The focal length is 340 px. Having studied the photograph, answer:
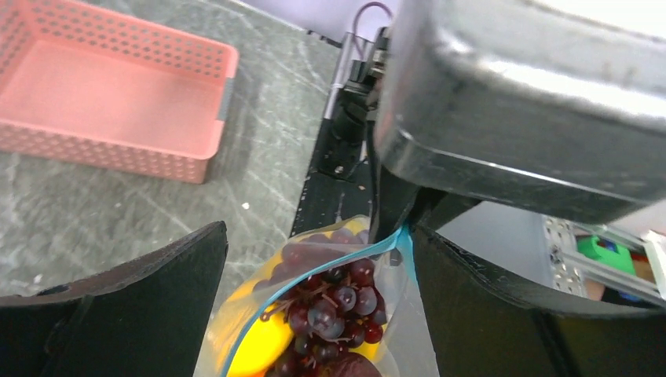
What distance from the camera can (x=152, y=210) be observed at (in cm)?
44.2

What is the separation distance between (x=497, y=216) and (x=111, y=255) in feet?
2.11

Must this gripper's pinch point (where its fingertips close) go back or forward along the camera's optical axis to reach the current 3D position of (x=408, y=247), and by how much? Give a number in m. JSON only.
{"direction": "forward", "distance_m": 0.020}

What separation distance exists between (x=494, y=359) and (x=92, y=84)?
1.973ft

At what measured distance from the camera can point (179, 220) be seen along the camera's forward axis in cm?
44.8

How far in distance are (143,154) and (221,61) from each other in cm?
20.8

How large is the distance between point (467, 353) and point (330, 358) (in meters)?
0.19

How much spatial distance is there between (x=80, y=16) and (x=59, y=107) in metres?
0.13

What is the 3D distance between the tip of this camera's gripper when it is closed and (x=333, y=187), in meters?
0.41

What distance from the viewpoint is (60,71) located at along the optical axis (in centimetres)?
48.3

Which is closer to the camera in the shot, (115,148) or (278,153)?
(115,148)

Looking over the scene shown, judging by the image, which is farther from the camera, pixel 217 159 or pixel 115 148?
pixel 217 159

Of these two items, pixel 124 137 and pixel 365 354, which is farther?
pixel 124 137

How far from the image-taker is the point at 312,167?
55.9 centimetres

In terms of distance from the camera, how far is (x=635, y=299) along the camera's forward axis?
2.463 ft

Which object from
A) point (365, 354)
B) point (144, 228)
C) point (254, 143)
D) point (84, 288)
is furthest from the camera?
point (254, 143)

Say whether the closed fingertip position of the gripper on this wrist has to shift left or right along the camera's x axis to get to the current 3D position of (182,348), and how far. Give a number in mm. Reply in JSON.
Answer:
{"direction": "left", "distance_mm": 42}

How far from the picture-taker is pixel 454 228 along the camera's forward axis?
60.8cm

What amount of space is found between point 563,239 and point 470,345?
75.7cm

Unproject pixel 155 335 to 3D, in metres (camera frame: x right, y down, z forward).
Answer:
(-0.048, 0.039, 0.091)

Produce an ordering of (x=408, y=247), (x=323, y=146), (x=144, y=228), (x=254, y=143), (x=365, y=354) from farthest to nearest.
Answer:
(x=323, y=146), (x=254, y=143), (x=144, y=228), (x=365, y=354), (x=408, y=247)

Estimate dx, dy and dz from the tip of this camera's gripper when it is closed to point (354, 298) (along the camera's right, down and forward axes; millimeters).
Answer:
(23, 64, 105)

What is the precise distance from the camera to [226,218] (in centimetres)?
47.2

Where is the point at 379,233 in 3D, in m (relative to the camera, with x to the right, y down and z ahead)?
(0.024, 0.022, 0.170)

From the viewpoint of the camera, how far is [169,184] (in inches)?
18.33

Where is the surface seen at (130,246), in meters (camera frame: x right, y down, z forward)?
(-0.247, 0.068, 0.413)

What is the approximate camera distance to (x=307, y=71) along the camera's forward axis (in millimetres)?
666
